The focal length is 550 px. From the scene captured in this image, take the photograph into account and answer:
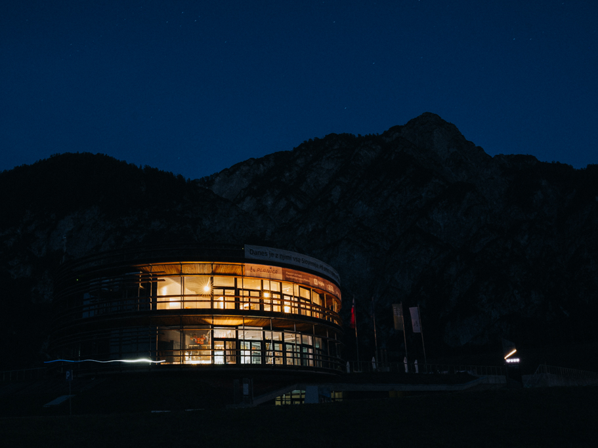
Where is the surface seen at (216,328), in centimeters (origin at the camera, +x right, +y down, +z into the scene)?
(-567, 727, 3837)

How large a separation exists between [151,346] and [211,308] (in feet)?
15.3

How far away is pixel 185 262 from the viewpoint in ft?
126

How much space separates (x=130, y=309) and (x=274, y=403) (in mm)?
12261

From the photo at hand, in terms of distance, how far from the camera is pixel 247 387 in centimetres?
3225

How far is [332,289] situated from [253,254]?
9982mm

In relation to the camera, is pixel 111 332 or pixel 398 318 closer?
pixel 111 332

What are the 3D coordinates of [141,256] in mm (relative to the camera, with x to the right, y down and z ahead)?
(-11952, 2447, 42154)

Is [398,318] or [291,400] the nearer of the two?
[291,400]

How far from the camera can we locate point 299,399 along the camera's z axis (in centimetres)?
4369

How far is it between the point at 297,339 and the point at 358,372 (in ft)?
22.1

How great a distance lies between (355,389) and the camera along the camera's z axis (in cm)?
4296

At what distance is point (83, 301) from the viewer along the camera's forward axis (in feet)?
138

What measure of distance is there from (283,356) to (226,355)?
470 centimetres

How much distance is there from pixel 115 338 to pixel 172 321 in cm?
447

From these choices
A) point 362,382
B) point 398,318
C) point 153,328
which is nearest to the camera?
point 153,328

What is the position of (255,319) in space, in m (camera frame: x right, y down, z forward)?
(-2.98, 6.56, 38.16)

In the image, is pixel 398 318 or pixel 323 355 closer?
pixel 323 355

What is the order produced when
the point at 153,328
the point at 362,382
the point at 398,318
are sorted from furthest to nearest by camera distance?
the point at 398,318, the point at 362,382, the point at 153,328

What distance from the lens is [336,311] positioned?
163 feet

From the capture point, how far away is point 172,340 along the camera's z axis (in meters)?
38.2

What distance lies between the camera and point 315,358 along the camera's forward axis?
138ft

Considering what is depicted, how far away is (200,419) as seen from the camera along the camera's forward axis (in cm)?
1903
